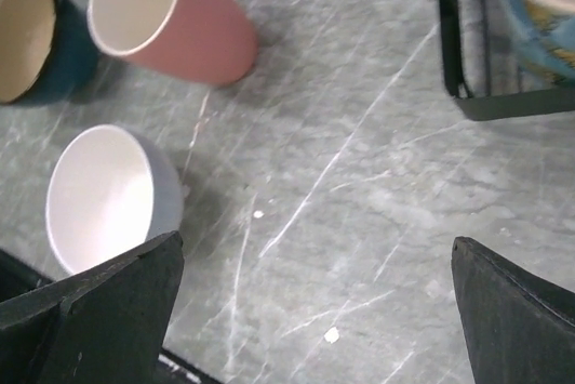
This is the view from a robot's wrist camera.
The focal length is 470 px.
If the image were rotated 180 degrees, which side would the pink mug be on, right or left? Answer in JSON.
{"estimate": "right"}

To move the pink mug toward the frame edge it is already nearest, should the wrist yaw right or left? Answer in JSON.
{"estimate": "right"}

